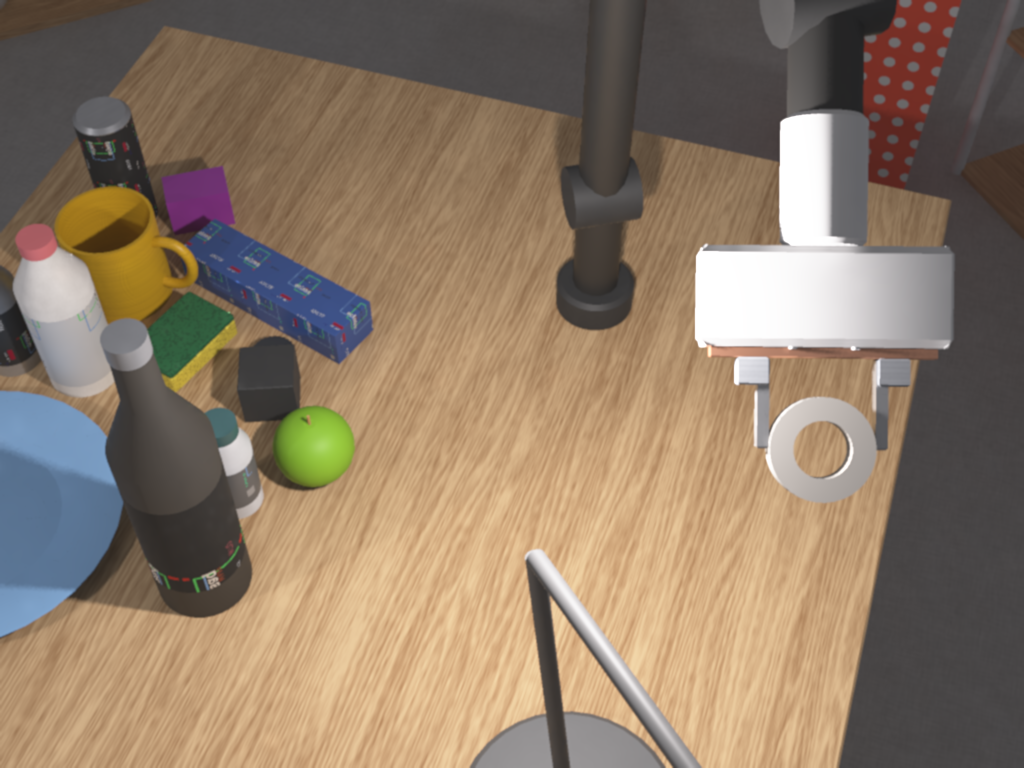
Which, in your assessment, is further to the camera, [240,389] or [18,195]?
[18,195]

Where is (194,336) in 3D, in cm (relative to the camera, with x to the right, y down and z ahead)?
(-28.6, -4.3, 124.5)

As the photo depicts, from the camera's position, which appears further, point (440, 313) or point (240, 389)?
point (440, 313)

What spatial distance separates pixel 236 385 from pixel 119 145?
0.251m

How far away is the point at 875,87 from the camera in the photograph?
2.092 m

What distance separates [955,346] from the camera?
2.105m

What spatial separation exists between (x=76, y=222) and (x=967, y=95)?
174.1cm

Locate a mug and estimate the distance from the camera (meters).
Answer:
(127, 269), 1.239 meters

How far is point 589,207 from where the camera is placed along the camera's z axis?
3.824ft

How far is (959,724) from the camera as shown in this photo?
1724mm

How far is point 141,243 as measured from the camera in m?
1.232

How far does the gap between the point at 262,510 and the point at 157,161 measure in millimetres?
456

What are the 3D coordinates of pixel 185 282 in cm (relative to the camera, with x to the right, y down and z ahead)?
(-30.2, -9.4, 128.0)

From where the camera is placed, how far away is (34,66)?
2.518 m

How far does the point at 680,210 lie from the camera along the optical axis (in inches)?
54.41

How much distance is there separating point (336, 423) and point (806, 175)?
20.55 inches

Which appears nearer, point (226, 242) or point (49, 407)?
point (49, 407)

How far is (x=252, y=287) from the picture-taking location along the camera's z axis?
126.2 centimetres
